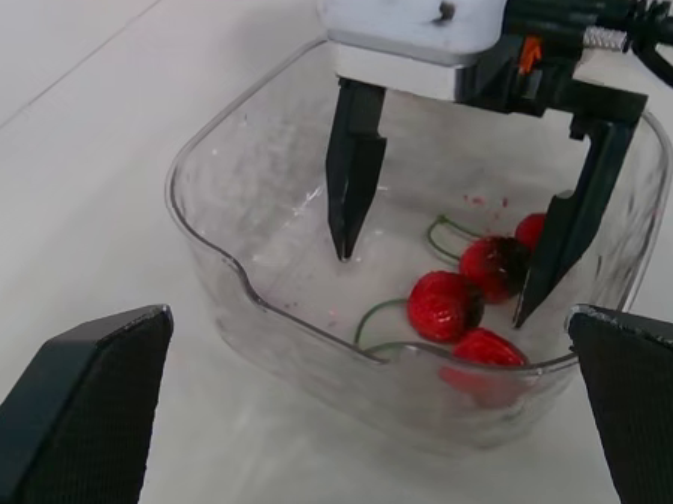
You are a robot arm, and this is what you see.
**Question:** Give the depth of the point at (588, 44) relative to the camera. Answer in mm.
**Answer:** In this image, the depth of the point at (588, 44) is roughly 148 millimetres.

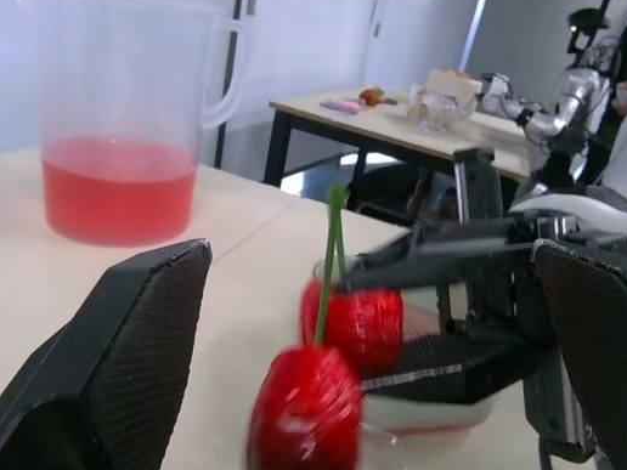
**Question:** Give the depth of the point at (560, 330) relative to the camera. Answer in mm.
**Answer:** In this image, the depth of the point at (560, 330) is roughly 89 millimetres.

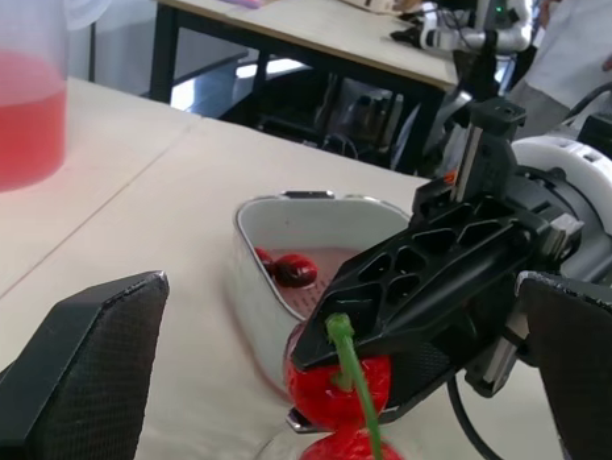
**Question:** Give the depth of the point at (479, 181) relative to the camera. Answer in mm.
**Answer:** In this image, the depth of the point at (479, 181) is roughly 155 millimetres.

